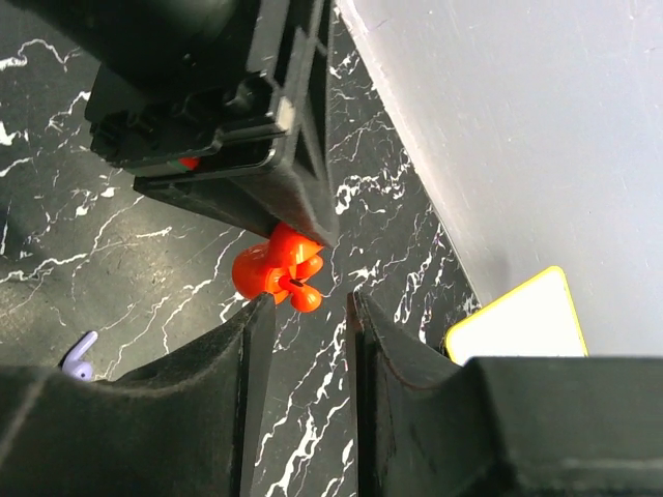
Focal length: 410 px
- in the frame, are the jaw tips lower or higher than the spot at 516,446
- Higher
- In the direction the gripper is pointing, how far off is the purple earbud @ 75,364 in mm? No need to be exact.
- Approximately 20 millimeters
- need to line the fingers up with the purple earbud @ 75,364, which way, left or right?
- Left
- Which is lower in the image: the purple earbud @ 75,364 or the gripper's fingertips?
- The purple earbud @ 75,364
